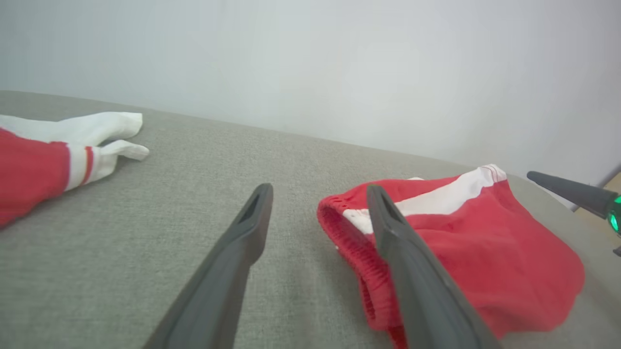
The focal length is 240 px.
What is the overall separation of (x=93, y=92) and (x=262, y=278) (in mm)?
514

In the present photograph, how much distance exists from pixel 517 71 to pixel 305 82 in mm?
535

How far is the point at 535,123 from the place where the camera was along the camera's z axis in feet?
2.204

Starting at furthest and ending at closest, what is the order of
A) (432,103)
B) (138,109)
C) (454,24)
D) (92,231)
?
(432,103)
(454,24)
(138,109)
(92,231)

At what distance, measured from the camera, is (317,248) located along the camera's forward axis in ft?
0.606

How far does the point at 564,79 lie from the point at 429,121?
405 millimetres

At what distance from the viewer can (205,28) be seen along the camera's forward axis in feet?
1.295

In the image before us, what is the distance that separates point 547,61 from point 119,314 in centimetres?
90.7

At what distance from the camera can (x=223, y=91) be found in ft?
1.514

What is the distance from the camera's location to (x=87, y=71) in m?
0.393

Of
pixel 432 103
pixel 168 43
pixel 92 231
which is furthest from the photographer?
pixel 432 103

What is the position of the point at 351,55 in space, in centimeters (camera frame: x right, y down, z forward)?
(7.9, -26.2, 46.7)

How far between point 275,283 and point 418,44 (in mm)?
543

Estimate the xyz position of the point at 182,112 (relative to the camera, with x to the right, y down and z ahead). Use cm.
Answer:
(-26.4, -14.8, 46.9)

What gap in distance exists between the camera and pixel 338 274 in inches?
6.79

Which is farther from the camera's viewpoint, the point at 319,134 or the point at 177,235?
the point at 319,134

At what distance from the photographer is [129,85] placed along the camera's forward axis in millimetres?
422

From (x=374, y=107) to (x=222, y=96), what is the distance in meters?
0.336

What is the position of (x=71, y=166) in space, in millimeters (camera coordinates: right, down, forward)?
(-161, -13, 148)

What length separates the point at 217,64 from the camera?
16.96 inches

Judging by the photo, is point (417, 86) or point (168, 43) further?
point (417, 86)

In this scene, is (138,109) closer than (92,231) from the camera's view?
No

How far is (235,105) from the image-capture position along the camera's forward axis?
0.483m
